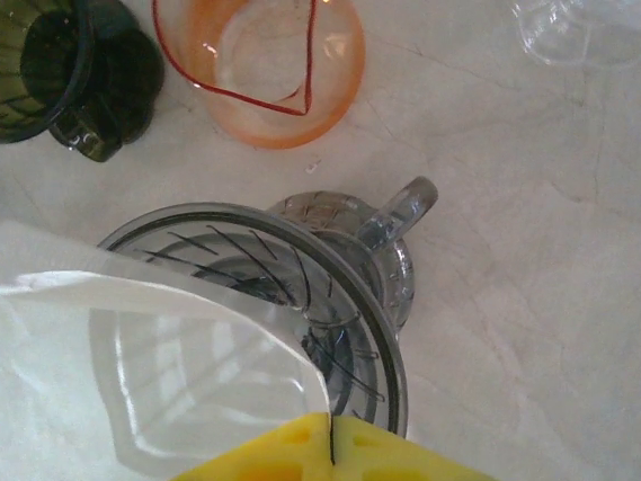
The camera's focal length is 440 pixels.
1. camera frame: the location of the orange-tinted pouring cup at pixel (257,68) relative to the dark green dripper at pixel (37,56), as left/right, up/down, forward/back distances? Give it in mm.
135mm to the right, 5mm down and 5mm forward.
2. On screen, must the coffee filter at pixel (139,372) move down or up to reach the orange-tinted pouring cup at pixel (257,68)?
Up.
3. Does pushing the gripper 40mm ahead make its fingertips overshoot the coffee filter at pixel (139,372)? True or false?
True.
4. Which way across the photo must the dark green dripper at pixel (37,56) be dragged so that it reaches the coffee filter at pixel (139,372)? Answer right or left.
Right.
